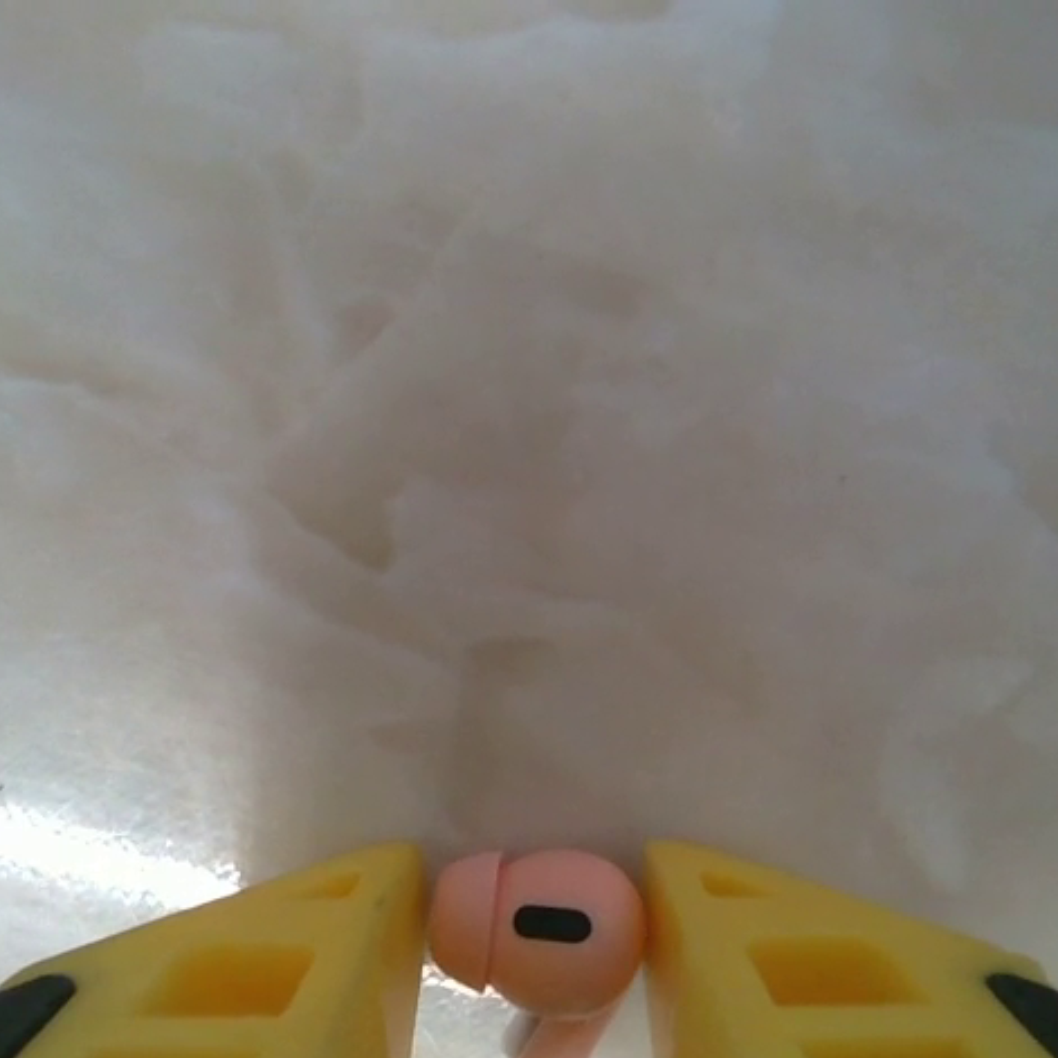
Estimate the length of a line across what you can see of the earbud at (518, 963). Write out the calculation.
Physical size ≈ 2.0 cm
Edge pixels: (436, 963), (639, 963)
Apparent size = 639 − 436 = 203 px
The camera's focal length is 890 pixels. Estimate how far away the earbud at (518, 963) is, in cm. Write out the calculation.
Distance from the camera = focal length × physical size ÷ apparent size = 890 × 2.0 ÷ 203 = 8.8 cm
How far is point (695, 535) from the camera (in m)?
0.09
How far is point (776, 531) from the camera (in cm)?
8.7
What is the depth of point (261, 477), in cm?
8.5
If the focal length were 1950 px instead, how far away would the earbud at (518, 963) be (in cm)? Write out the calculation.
Distance from the camera = focal length × physical size ÷ apparent size = 1950 × 2.0 ÷ 203 = 19.2 cm
